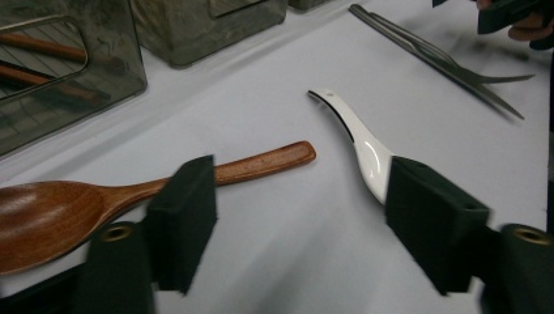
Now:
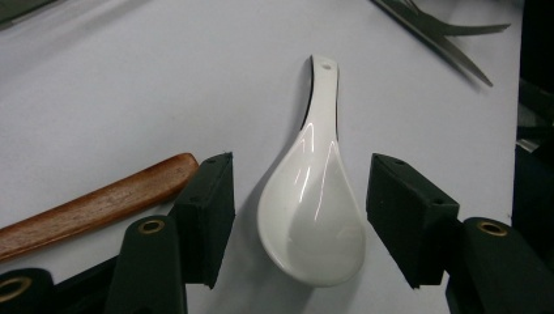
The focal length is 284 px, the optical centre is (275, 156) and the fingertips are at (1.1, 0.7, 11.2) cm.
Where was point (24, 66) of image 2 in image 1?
[200, 88]
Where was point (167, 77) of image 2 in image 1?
[284, 99]
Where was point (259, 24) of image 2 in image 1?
[337, 70]
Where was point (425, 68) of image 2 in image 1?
[465, 105]
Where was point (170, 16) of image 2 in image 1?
[281, 63]
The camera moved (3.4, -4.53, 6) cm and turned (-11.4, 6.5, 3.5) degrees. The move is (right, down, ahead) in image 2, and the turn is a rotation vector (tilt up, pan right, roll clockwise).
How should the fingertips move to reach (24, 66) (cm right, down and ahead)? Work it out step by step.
In image 1: (200, 88)
Lens distortion: small
Corrected for the turn = (200, 88) rotated by (11.4, -6.5, -3.5) degrees = (151, 27)
Parallax in x = 151 - 24 = 127 px
Pixels from centre = 151 - 275 = -124 px
Depth = (focal length · move right - pixels from centre · move ahead) / parallax = (284 · 3.4 - (-124) · 6) / 127 = (965.6 - (-744)) / 127 = 1709.6 / 127 = 13.5 cm
Right of the camera ≈ -12.1 cm
Down from the camera ≈ -4.3 cm
From the fingertips = (right, down, depth) - fingertips = (-12.1, -4.3, 13.5) - (1.1, 0.7, 11.2) = (-13.2, -5.0, 2.3) cm
Between the fingers? no
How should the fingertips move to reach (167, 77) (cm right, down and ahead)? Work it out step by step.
In image 1: (284, 99)
Lens distortion: small
Corrected for the turn = (284, 99) rotated by (11.4, -6.5, -3.5) degrees = (246, 37)
Parallax in x = 246 - 167 = 79 px
Pixels from centre = 246 - 275 = -29 px
Depth = (focal length · move right - pixels from centre · move ahead) / parallax = (284 · 3.4 - (-29) · 6) / 79 = (965.6 - (-174)) / 79 = 1139.6 / 79 = 14.4 cm
Right of the camera = (x - centre x) · depth / focal length = (167 - 275) · 14.4 / 284 = -5.5 cm
Down from the camera = (y - centre y) · depth / focal length = (77 - 156) · 14.4 / 284 = -4.0 cm
From the fingertips = (right, down, depth) - fingertips = (-5.5, -4.0, 14.4) - (1.1, 0.7, 11.2) = (-6.6, -4.7, 3.2) cm
Between the fingers? no
